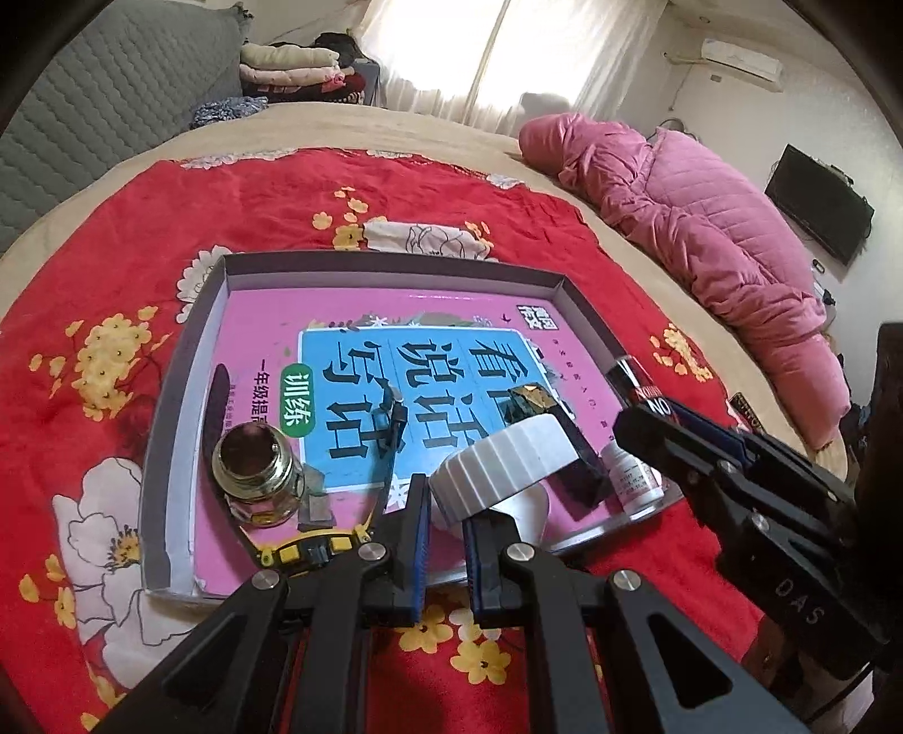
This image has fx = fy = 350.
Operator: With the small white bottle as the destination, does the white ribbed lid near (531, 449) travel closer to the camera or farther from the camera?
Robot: farther
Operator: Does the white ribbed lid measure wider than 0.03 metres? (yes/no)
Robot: no
